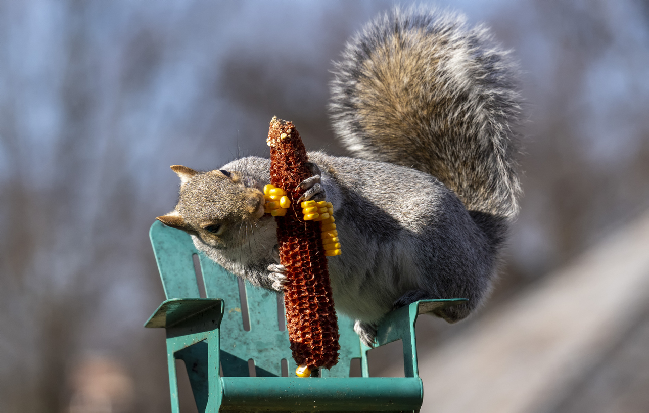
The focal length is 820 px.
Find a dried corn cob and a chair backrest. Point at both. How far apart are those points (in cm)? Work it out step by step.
Dried corn cob: at (301, 253), depth ≈ 45.9 cm
Chair backrest: at (233, 324), depth ≈ 57.5 cm
Offset across the image ≈ 7.6 cm
Depth offset = 57.5 - 45.9 = 11.6 cm
Total distance = √(offset across the image² + depth offset²) = √(7.6² + 11.6²) = 13.9 cm
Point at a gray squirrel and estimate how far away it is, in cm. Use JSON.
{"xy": [393, 173], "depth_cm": 60.1}
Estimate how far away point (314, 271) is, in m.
0.458
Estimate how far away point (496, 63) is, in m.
0.652
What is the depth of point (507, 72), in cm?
65.9
